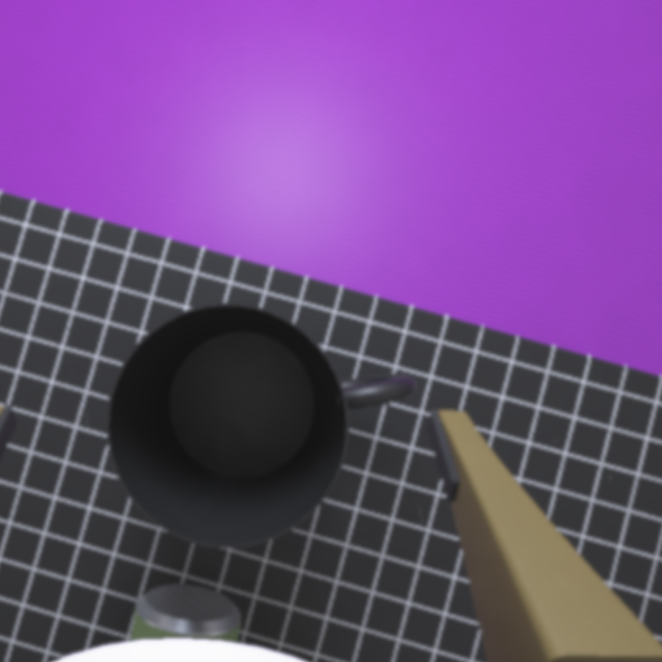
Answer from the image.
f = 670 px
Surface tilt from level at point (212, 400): 0 degrees
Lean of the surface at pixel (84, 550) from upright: 90 degrees
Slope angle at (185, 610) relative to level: 89 degrees
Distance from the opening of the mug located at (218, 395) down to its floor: 92mm
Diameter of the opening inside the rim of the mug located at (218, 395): 97mm
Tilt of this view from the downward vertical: 4 degrees
